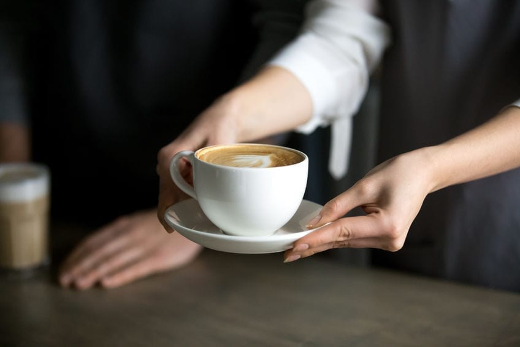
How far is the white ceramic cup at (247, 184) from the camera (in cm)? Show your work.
Edge pixels: (169, 173), (308, 173)
Actual span ≈ 12.9 cm
Apparent span = 308 − 169 = 139 px
Focal length ≈ 1090 px
Depth = focal length × actual span ÷ apparent span = 1090 × 12.9 ÷ 139 = 101.2 cm
